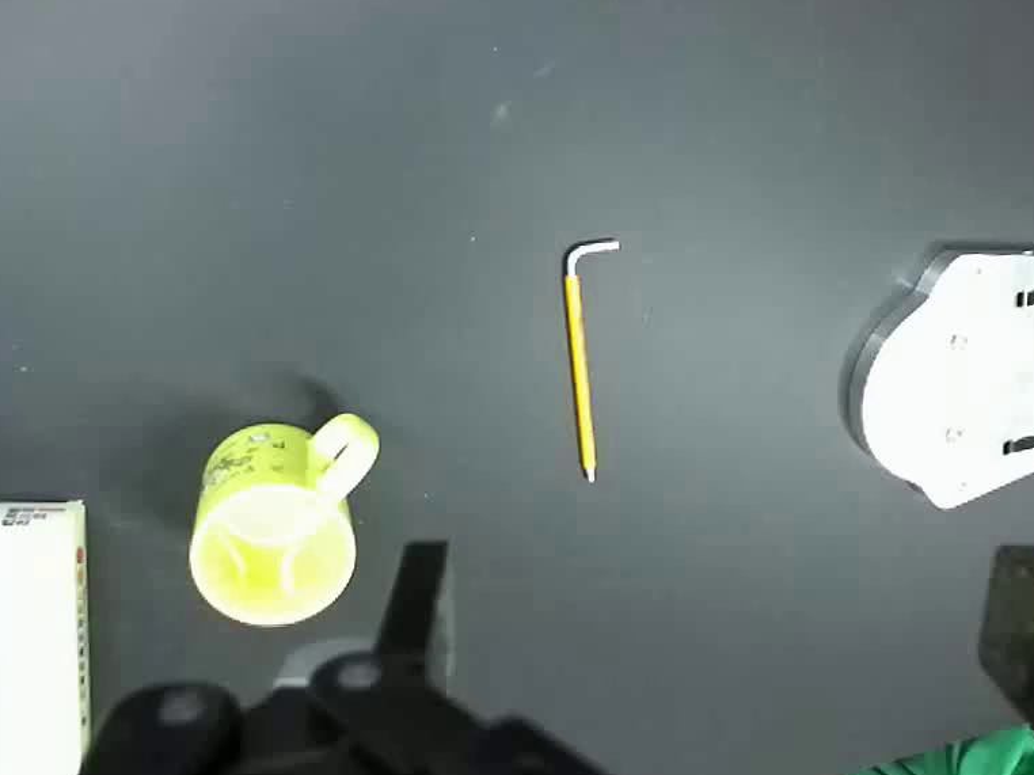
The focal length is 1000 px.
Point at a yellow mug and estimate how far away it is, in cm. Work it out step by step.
Location: (270, 542)
Edge pixels: (256, 625), (298, 428)
Apparent span = √((298 - 256)² + (625 - 428)²) = 201 px
Physical span ≈ 11.8 cm
Distance = focal length × physical span / apparent span = 1000 × 11.8 / 201 = 58.7 cm
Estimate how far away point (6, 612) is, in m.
0.568
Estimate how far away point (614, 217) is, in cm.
60.9
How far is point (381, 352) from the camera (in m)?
0.607
